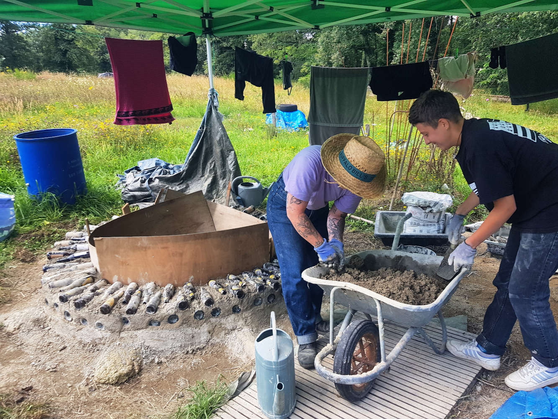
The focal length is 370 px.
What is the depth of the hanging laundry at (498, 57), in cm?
425.8
